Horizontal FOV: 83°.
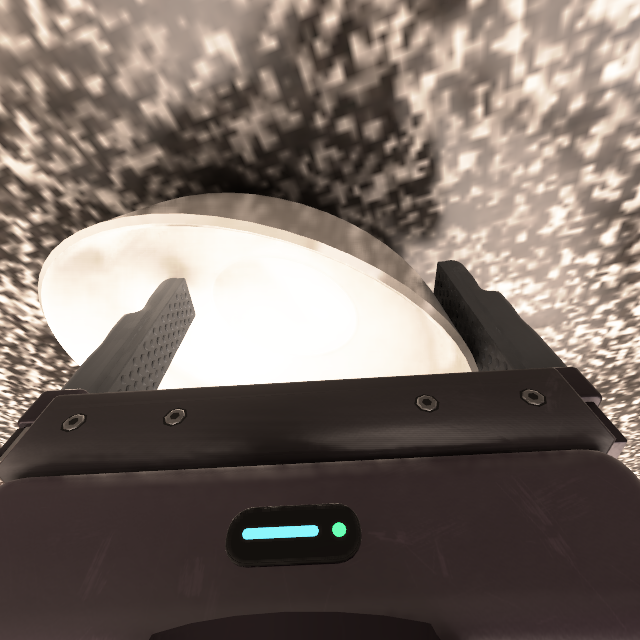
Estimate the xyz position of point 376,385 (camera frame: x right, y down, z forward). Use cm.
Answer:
(1.2, 1.4, 7.6)

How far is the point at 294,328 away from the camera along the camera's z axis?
0.195 meters

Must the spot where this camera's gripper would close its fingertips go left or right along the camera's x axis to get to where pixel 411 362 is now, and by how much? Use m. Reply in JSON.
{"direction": "right", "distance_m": 0.049}

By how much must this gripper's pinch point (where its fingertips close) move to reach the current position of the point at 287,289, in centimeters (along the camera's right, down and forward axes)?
(-1.2, 0.0, 0.8)

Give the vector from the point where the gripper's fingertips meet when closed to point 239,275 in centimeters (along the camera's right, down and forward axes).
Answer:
(-3.4, -0.7, 0.7)

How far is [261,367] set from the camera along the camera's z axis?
22.3cm

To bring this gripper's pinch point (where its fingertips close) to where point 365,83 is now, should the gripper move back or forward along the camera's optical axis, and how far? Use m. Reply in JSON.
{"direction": "back", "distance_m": 0.042}

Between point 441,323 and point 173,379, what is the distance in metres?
0.167

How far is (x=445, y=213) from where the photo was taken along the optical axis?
6.22 inches

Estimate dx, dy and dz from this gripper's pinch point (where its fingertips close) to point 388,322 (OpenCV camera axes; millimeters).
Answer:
(36, 15, 4)

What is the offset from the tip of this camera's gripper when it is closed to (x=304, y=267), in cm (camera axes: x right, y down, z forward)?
(-0.3, -0.9, -0.5)

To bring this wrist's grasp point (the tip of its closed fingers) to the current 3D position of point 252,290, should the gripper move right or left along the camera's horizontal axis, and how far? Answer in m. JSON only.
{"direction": "left", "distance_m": 0.030}

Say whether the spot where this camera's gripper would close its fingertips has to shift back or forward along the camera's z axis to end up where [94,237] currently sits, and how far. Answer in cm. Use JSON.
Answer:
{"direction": "back", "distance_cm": 6.2}

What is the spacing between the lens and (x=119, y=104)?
0.126 meters

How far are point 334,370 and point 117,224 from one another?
0.144m

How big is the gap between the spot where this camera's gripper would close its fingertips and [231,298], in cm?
4.7

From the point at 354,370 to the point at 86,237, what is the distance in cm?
14.5

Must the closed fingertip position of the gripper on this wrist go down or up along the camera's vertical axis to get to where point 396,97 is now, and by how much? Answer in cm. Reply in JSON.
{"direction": "up", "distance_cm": 6.3}

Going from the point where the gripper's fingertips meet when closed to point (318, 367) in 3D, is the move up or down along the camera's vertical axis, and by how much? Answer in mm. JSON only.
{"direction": "down", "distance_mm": 43}

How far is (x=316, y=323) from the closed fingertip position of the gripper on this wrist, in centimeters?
3.0
